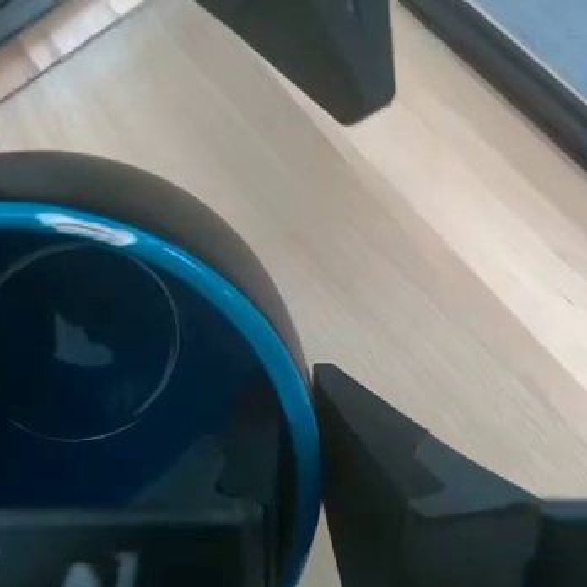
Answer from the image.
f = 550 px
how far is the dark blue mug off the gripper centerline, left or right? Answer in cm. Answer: 7.3 cm left
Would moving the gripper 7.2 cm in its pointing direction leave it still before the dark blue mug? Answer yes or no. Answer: No
